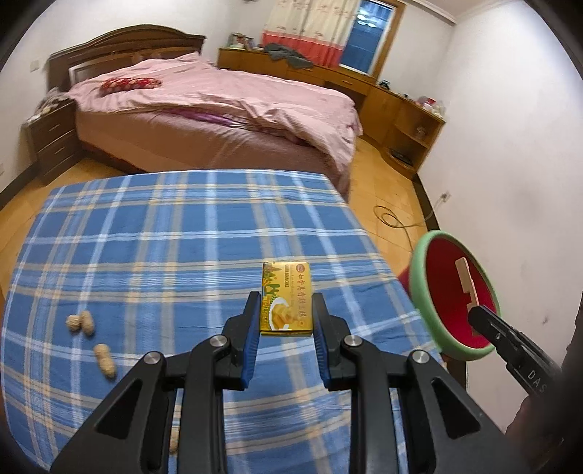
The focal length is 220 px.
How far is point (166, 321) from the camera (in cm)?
17.9
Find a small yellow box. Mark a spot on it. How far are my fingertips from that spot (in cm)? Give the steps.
Where the fingertips would meet: pixel (288, 299), depth ~ 13.1 cm
Small yellow box: pixel (286, 285), depth ~ 11.4 cm
Ahead = object depth - fingertip depth = 11.4 - 13.1 = -1.7 cm
Right of the fingertips ~ -0.1 cm
Down from the fingertips ~ -1.2 cm
Straight-line distance = sqrt(ahead**2 + right**2 + down**2) = sqrt((-1.7)**2 + (-0.1)**2 + (-1.2)**2) = 2.1 cm
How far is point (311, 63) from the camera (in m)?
2.25
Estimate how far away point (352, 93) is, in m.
2.43
